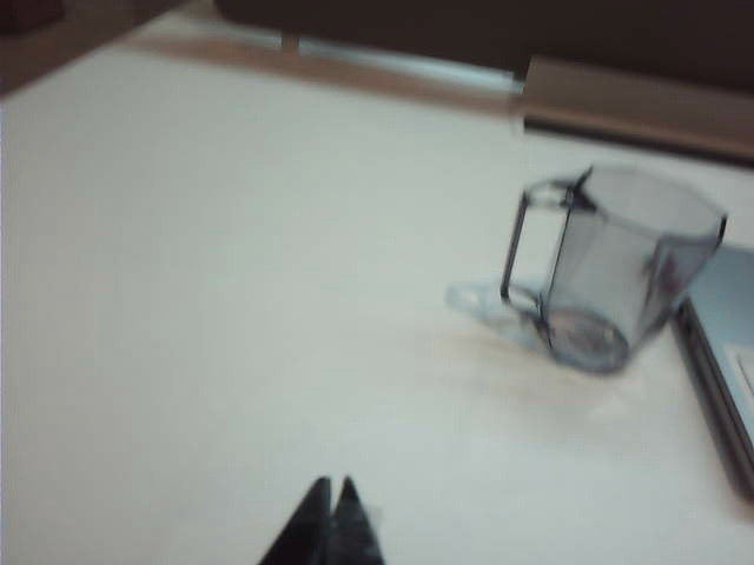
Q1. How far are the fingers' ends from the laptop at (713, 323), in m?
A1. 0.340

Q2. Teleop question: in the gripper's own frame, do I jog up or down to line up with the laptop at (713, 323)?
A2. down

